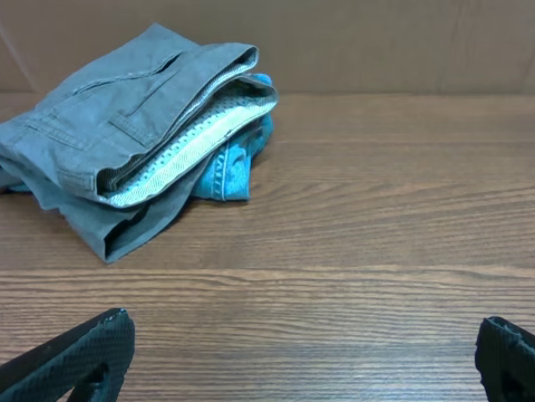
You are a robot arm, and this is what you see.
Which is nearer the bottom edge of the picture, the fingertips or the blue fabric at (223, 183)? The fingertips
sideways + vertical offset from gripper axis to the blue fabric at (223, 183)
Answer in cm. Left by 8.5 cm; down by 7.1 cm
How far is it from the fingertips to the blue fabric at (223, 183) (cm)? About 28.5 cm
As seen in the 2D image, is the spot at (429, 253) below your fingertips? No
